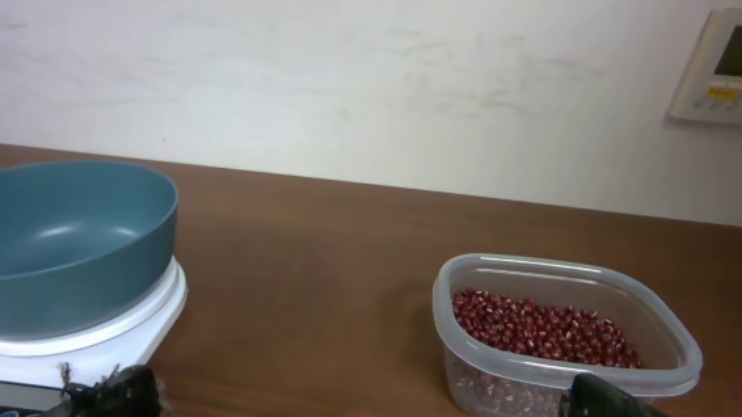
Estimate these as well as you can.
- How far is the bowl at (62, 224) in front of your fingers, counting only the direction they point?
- 0.253 meters
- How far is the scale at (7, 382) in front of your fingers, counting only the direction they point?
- 0.125 meters
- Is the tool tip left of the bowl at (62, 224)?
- nope
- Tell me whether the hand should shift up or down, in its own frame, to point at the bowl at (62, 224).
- down
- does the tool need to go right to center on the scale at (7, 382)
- nope
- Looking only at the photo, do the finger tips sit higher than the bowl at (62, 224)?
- nope
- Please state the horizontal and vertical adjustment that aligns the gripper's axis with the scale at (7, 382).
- left by 0.222 meters, down by 0.119 meters
